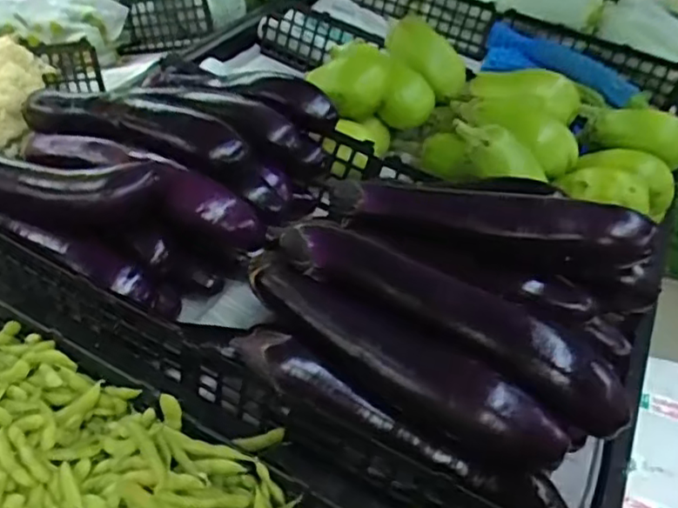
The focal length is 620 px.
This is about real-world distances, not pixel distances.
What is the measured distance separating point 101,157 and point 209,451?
0.374 meters

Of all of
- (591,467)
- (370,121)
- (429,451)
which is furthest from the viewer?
(370,121)

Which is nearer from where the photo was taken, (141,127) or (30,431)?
(30,431)

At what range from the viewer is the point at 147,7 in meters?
1.302

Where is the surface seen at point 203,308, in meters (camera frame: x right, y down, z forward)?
(-0.160, 0.064, 0.723)

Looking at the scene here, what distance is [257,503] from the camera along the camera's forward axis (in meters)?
0.455

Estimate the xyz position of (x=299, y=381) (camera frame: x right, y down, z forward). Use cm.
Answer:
(-3.4, 10.8, 52.6)

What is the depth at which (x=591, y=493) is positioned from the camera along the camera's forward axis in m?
0.629

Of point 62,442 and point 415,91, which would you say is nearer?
point 62,442

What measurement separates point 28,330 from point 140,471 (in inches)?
7.12

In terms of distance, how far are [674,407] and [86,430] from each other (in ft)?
4.153

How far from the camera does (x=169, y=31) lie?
1.304 meters

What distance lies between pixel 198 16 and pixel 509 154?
74.7 cm

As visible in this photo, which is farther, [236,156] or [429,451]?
[236,156]

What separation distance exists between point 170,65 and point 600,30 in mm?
837

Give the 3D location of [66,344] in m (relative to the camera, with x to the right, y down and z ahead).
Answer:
(-0.235, 0.079, 0.520)

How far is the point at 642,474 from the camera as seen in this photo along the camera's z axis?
1217mm

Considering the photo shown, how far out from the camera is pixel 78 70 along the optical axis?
0.995 metres

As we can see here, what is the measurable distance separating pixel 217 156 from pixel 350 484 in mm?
366

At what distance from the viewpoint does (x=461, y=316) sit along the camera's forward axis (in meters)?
0.523

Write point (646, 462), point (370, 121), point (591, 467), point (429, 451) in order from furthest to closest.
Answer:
point (646, 462) → point (370, 121) → point (591, 467) → point (429, 451)

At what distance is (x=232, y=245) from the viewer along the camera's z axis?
0.659 metres

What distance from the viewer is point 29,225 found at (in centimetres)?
62.7
